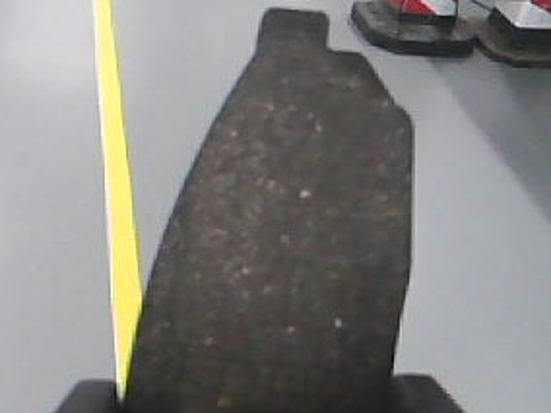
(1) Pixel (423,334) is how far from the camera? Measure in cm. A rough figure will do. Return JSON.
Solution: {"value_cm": 179}
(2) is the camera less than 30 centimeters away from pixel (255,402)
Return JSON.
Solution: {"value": true}
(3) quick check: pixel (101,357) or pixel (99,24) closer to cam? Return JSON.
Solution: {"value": "pixel (101,357)"}
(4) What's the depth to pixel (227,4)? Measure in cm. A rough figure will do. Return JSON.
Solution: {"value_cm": 310}
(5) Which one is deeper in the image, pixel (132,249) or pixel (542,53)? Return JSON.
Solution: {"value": "pixel (542,53)"}
